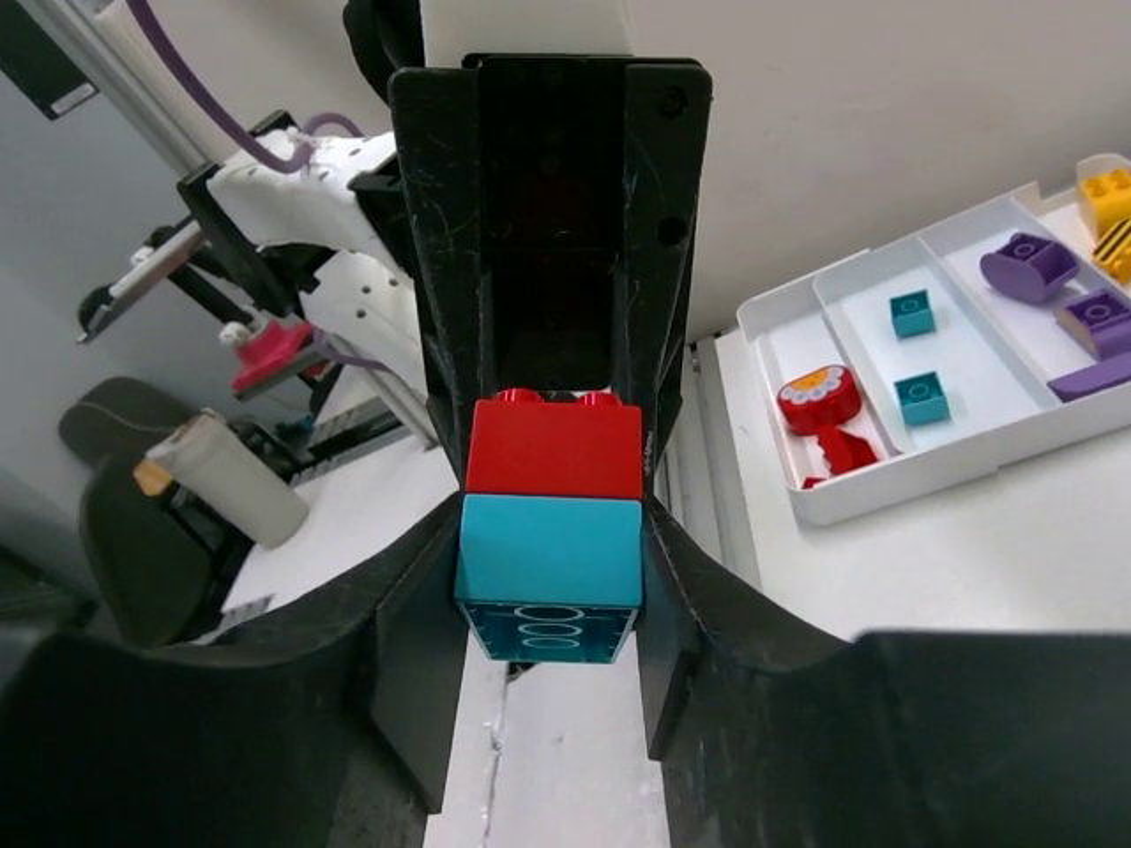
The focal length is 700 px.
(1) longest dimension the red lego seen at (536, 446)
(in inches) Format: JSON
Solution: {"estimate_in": 1.2}
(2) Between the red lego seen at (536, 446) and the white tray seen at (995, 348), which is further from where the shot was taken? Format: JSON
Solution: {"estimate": "white tray"}
